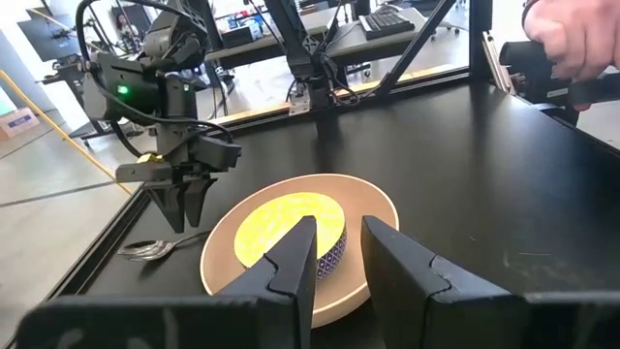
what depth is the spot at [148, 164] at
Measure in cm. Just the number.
36.6
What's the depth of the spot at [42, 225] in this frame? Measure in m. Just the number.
2.550
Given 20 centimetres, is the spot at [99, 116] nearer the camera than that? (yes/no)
No
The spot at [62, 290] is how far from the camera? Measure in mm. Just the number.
407
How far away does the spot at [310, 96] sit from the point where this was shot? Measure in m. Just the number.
0.771
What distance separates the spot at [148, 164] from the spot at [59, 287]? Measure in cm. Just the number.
22.3
